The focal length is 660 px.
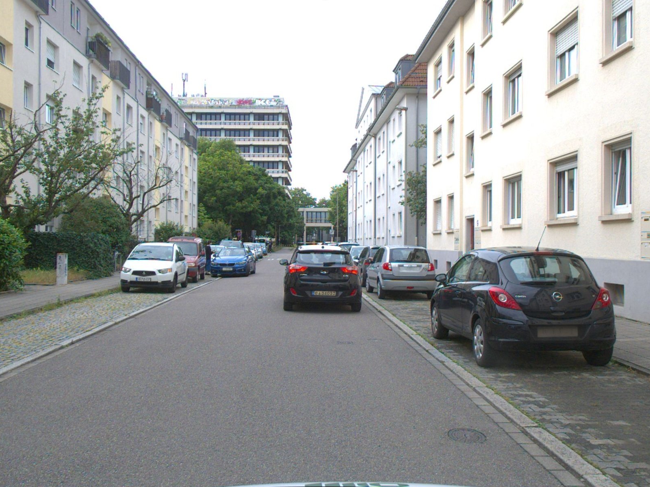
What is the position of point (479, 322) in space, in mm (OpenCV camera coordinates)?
(2044, 997, 8687)

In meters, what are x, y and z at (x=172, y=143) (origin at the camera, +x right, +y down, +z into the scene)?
(-15.68, -9.81, 67.05)

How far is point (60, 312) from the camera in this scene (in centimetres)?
1520

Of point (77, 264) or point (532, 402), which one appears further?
point (77, 264)

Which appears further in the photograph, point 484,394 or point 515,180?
point 515,180

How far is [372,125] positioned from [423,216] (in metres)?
15.4

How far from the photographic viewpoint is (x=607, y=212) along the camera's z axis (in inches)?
527

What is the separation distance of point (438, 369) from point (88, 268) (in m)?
19.7

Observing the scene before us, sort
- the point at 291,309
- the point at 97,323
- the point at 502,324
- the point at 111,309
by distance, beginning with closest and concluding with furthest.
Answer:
1. the point at 502,324
2. the point at 97,323
3. the point at 291,309
4. the point at 111,309

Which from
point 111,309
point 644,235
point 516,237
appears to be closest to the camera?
point 644,235

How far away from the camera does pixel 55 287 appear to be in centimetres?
2085

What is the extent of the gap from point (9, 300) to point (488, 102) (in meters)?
16.3

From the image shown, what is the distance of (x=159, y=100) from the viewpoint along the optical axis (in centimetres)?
5763

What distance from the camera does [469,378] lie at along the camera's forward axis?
7.64m

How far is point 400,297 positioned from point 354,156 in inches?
1957

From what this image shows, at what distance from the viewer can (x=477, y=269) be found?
8824 millimetres

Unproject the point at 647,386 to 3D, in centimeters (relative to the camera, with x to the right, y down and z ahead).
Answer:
(357, 151, 728)

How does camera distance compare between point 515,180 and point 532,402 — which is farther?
point 515,180

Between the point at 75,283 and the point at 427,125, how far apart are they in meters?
18.2

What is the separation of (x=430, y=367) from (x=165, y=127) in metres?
58.2

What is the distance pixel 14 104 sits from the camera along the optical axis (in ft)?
97.5

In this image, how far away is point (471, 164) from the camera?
25587mm

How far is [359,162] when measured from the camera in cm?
6599
